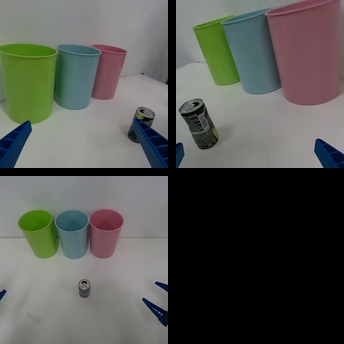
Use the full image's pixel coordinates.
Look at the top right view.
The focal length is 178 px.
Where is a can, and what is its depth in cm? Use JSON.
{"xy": [198, 123], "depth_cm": 35.6}
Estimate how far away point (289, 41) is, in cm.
36.4
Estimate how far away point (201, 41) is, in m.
0.605
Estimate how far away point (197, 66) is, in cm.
101.9
